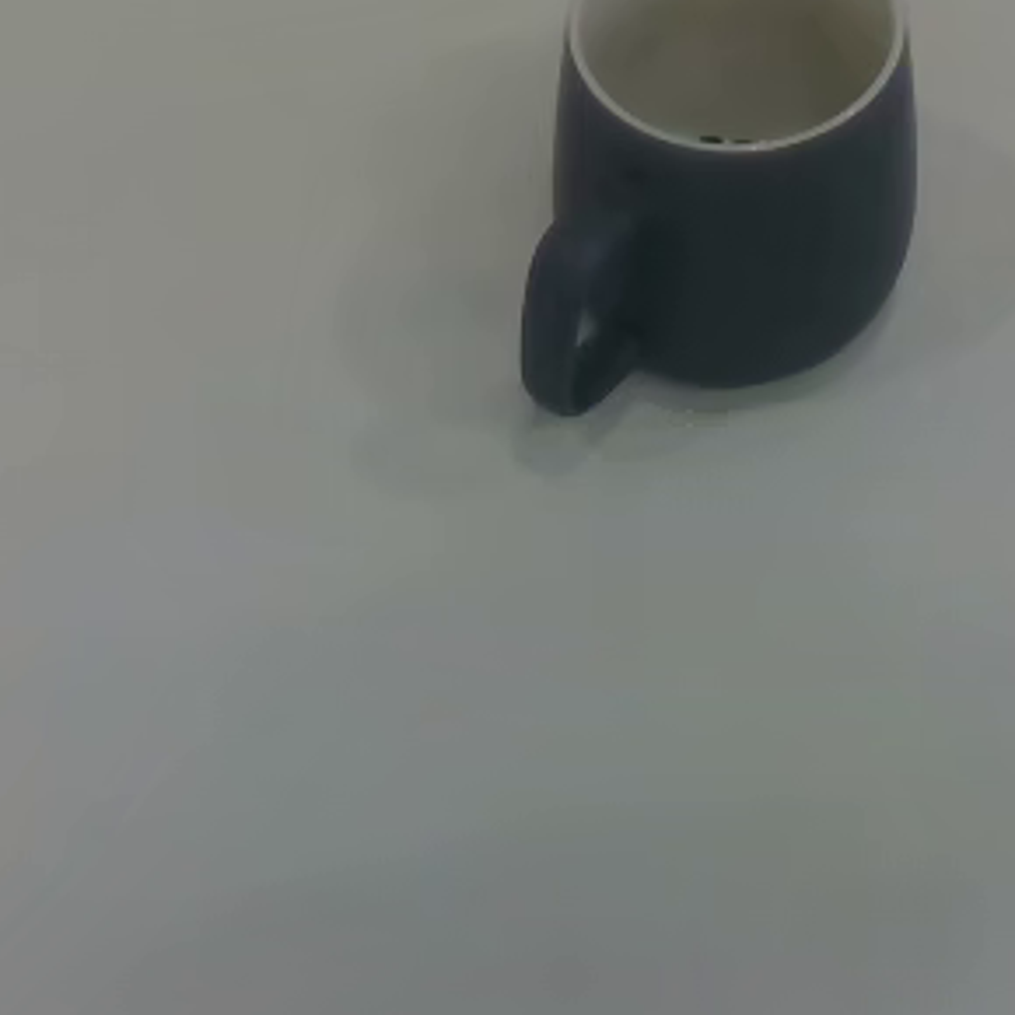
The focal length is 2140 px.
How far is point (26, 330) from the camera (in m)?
0.583
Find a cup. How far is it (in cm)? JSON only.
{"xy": [733, 166], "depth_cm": 49.4}
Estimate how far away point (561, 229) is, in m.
0.515
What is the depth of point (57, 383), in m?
0.575
